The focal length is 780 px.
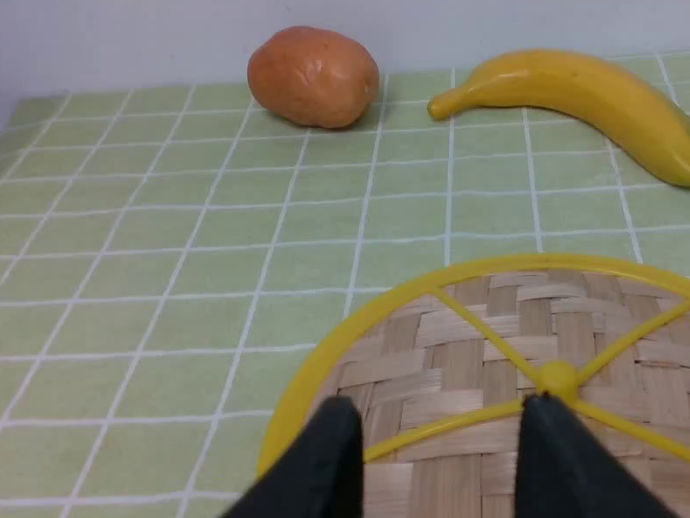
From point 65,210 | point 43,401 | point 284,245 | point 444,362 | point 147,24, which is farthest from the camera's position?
point 147,24

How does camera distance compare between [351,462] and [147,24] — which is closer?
[351,462]

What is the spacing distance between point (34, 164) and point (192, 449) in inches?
11.24

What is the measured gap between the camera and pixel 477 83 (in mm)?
496

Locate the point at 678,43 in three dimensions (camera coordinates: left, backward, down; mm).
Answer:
(-233, -532, -151)

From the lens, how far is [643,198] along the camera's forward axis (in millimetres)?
402

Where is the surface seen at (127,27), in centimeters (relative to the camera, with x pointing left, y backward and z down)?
(15.1, -56.9, -16.2)

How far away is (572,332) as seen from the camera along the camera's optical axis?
30.3 cm

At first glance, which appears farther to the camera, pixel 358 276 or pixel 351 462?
pixel 358 276

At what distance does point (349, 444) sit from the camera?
0.100m

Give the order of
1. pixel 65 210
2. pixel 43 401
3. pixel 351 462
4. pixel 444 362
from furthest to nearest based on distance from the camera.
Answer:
1. pixel 65 210
2. pixel 43 401
3. pixel 444 362
4. pixel 351 462

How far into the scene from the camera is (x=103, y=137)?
0.549 meters

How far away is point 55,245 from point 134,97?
17.3cm

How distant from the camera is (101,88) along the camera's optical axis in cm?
60.6

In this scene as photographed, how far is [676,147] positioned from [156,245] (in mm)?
283

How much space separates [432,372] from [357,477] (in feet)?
0.646

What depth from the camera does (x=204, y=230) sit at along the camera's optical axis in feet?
1.457

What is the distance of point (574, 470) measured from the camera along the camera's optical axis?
3.50 inches

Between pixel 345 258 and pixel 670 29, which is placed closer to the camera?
pixel 345 258

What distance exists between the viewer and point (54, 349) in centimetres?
38.5

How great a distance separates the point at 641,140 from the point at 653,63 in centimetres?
13.4

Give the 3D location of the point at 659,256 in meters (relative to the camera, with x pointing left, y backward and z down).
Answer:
(-0.151, -0.364, -0.001)

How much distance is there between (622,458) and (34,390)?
25.4 cm
